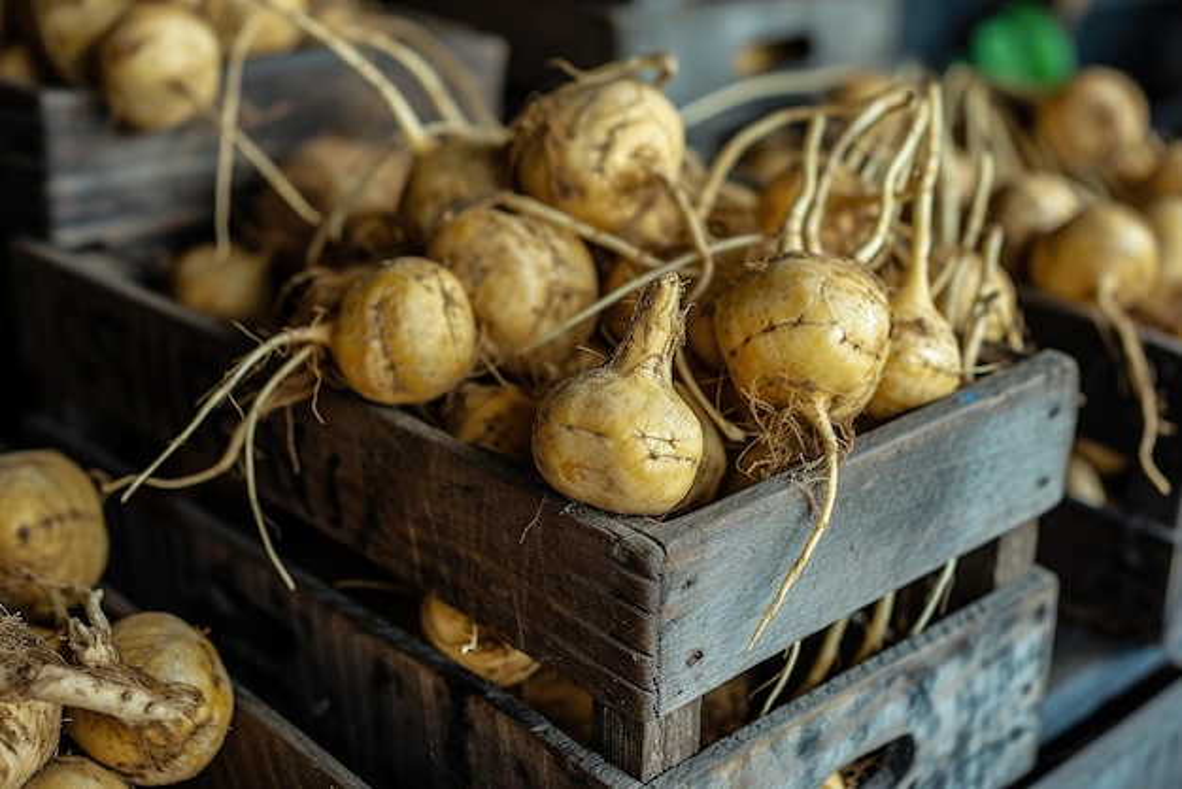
For this image, determine the depth of the wooden crate at column 556, row 544. Answer in cm. Use a full sentence. -> By my estimate, the wooden crate at column 556, row 544 is 99.2 centimetres from the camera.
What's the physical length of the wooden crate at column 556, row 544 in cm? Use a full sentence. -> From one end to the other, the wooden crate at column 556, row 544 is roughly 48.0 centimetres.
